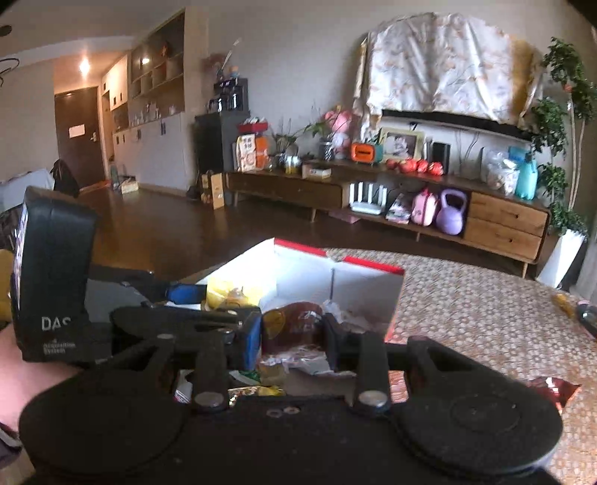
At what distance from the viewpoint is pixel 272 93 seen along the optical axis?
2.175 m

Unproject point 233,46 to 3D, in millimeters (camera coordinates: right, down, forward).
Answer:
(-592, -2058, 2145)

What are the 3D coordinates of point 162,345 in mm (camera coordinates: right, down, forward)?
(-43, 30, 81)

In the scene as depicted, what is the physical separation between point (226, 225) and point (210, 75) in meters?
1.668

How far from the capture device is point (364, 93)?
1.581 m

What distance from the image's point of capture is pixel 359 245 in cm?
172.2

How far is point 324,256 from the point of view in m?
0.385

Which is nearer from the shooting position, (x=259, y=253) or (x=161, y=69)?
(x=259, y=253)

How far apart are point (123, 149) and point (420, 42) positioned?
172.52 inches

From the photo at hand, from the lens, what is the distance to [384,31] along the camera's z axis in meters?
1.357

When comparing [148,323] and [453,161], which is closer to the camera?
[148,323]

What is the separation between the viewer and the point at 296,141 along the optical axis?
223.2cm

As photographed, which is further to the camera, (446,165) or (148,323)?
(446,165)

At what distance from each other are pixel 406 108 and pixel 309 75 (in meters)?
0.862

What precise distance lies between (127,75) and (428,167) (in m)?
4.302

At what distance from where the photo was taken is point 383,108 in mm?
1600

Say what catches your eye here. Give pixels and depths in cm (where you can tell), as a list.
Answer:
- shiny dark-red wrapper [552,390]
- dark wood floor [160,231]: 213.7 cm
- round yellow label [274,322]

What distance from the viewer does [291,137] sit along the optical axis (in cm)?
221.9
